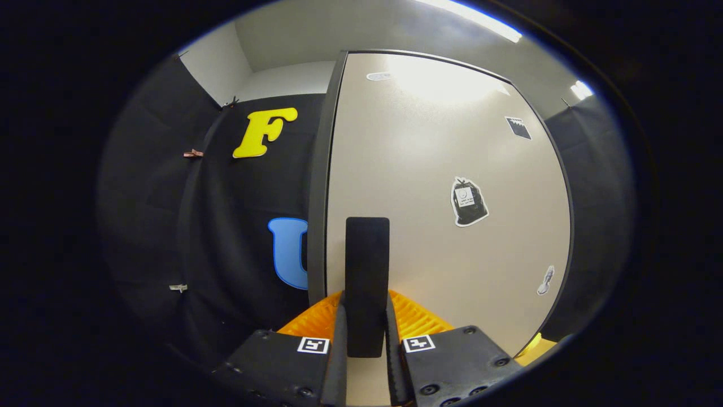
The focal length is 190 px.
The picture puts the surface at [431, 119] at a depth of 17 centimeters.
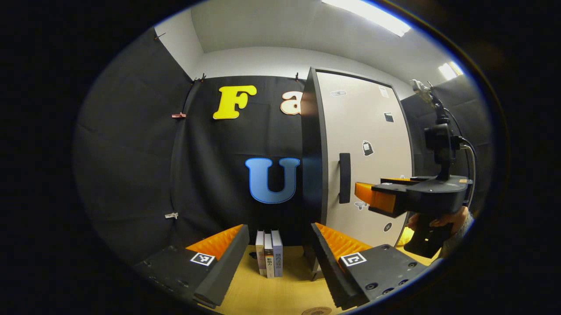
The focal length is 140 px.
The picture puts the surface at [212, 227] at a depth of 70 centimeters.
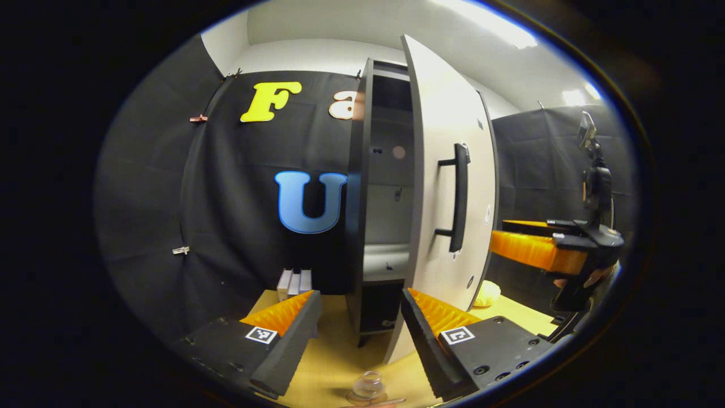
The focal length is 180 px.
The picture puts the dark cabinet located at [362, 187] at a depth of 34 centimeters.
